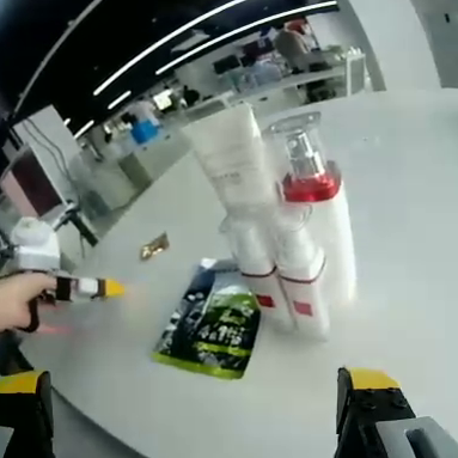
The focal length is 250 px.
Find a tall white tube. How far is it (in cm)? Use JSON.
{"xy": [233, 157], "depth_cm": 15.9}
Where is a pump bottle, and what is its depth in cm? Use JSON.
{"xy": [313, 201], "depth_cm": 14.1}
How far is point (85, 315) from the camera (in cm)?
43.8
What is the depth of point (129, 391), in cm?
25.5
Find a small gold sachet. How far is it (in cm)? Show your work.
Position in the image: (156, 245)
Endpoints: (138, 257), (168, 239)
Apparent span = sqrt((168 - 138)^2 + (257 - 239)^2) = 35 px
Actual span: about 7.0 cm
Distance = focal length * actual span / apparent span = 250 * 7.0 / 35 = 50.0 cm
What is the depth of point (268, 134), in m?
0.14
